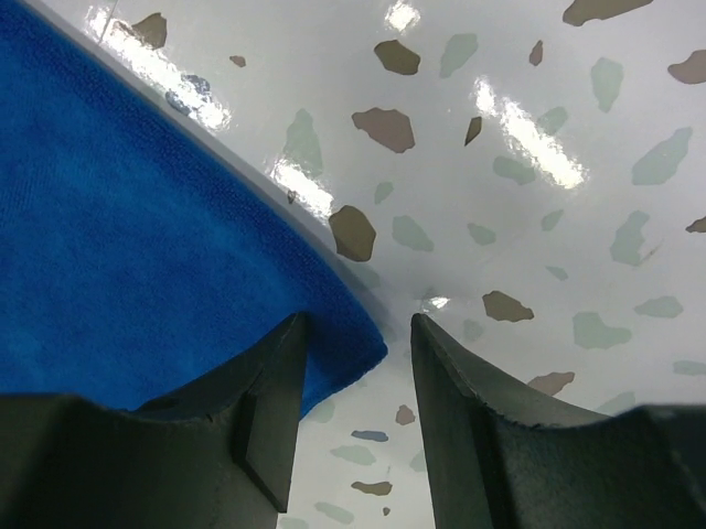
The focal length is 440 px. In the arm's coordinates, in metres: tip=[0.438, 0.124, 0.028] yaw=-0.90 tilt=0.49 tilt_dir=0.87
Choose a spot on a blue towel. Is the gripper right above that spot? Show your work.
Blue towel: pixel (148, 269)
Going straight down, the gripper lands at: (361, 308)
Gap right in the image ≈ -0.082 m
Gap up in the image ≈ 0.011 m
Image right, in the arm's axes = (cos(yaw), sin(yaw)) = (cos(-0.90), sin(-0.90)) = (0.622, -0.783)
Image up, in the arm's axes = (-sin(yaw), cos(yaw)) = (0.783, 0.622)
Move = gap right × image right + gap up × image up = -0.082 × (0.622, -0.783) + 0.011 × (0.783, 0.622) = (-0.042, 0.071) m
Goal = tip + move = (0.438, 0.124) + (-0.042, 0.071) = (0.396, 0.195) m
Length of the move = √((-0.042)² + 0.071²) = 0.082 m
Lined up (within 0.02 m)? 0.082 ≥ 0.02, so no
